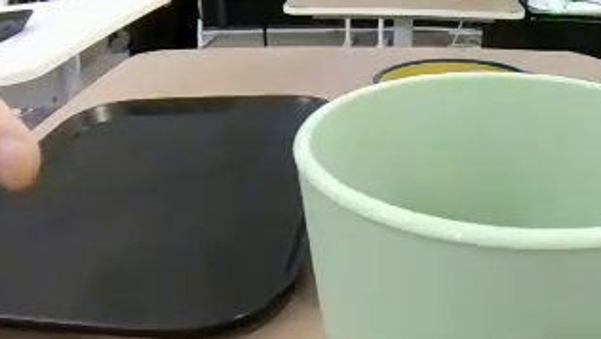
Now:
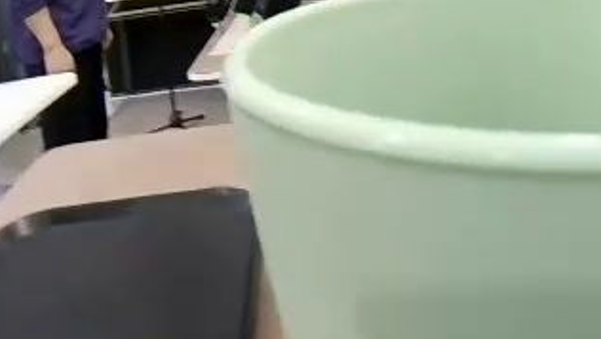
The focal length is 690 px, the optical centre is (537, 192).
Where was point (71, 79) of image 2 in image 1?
out of view
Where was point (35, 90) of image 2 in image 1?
[127, 4]
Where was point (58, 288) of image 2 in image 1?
[129, 169]
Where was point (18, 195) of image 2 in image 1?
[98, 88]
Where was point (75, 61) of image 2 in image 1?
out of view
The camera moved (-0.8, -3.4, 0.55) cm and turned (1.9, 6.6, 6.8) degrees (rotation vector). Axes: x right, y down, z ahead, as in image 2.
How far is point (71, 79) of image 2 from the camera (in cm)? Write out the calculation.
Match in image 1: out of view, so can't triangulate
Estimated depth ≈ 107.6 cm
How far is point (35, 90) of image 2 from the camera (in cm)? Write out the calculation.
Match in image 1: (127, 4)
Lens distortion: too large to triangulate
Estimated depth ≈ 98.4 cm
